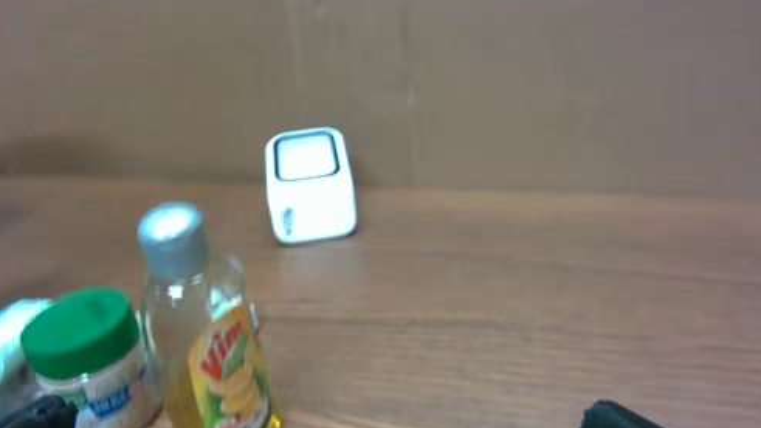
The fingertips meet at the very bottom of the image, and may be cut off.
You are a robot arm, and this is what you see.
sideways offset the small jar @ (86,357) vs gripper
Use metres. Return JSON. Use signs: + is right. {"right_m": -0.15}
Is the small jar @ (86,357) still farther away than 0.4 m along the line the tool tip is pointing? Return JSON. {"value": false}
